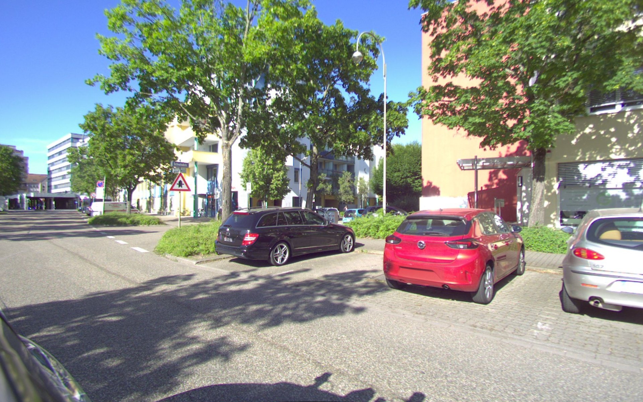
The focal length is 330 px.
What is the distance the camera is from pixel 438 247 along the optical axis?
512cm

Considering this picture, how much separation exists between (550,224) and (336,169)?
157ft

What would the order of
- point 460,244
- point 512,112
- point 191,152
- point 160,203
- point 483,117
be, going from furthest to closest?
1. point 160,203
2. point 191,152
3. point 483,117
4. point 512,112
5. point 460,244

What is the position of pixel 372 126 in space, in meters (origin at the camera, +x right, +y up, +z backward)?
(2.47, 3.13, -14.78)

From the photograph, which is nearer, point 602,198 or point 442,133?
point 602,198

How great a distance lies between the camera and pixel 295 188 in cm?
4368

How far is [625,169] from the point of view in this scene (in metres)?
12.6

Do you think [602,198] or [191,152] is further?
[191,152]

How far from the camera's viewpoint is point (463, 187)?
22.0m

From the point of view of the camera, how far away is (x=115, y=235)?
1757 centimetres

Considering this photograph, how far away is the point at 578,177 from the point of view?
1350 centimetres

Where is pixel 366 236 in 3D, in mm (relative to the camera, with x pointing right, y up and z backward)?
(2056, -1469, -13762)

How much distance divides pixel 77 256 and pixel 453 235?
392 inches

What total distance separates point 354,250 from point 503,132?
6.32 m

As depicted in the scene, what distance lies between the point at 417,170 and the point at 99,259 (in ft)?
73.6

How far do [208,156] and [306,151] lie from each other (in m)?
25.0

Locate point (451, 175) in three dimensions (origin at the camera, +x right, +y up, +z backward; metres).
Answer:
(9.08, 1.57, -22.40)

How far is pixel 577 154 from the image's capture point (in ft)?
43.8

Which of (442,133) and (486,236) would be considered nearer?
(486,236)

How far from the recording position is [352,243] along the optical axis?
34.7ft

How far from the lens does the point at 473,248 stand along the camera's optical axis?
492 centimetres

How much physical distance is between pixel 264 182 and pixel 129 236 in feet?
58.2

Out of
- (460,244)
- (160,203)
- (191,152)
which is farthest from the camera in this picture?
(160,203)
